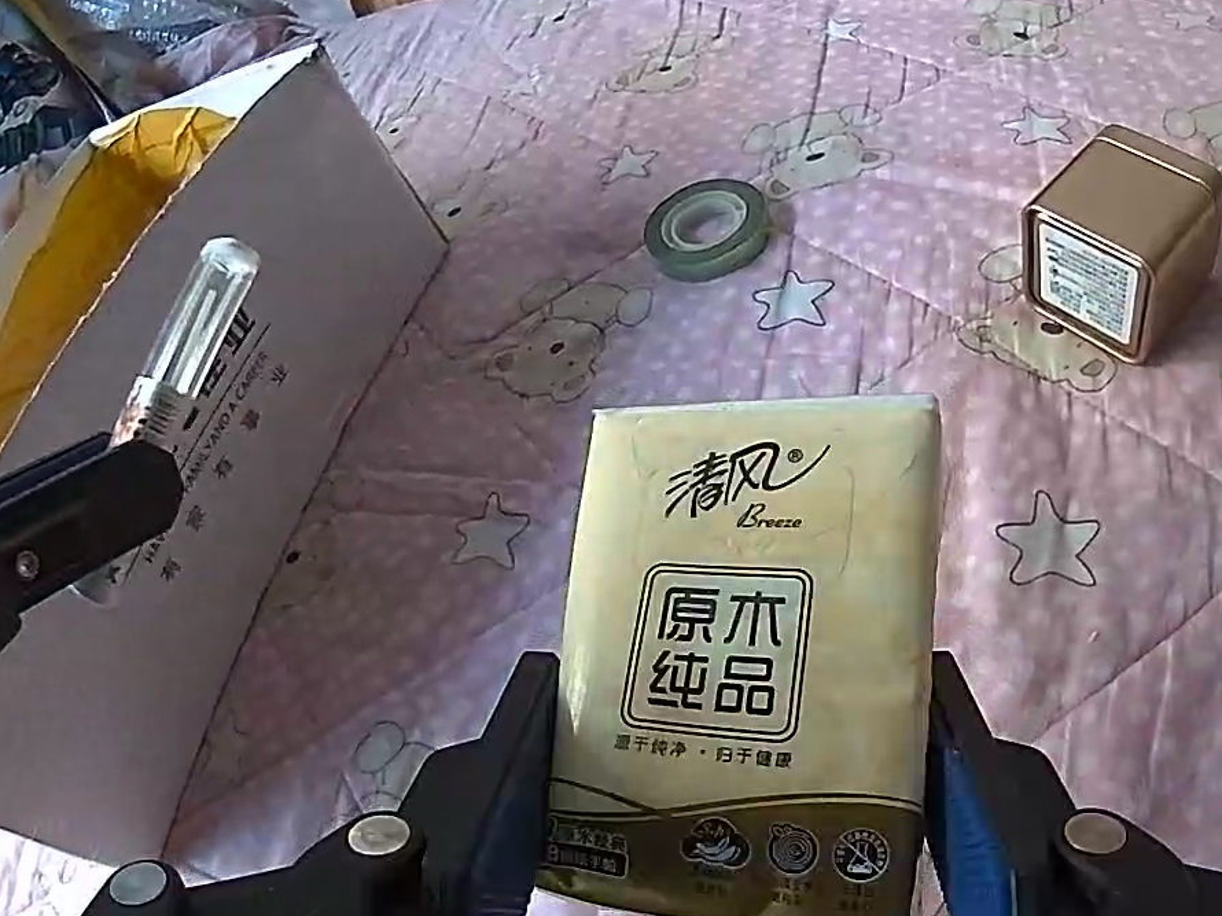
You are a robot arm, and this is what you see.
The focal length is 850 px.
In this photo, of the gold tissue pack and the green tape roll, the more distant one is the green tape roll.
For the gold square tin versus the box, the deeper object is the gold square tin.
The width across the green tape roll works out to 0.048m.
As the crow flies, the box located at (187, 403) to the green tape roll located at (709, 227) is 0.220m.
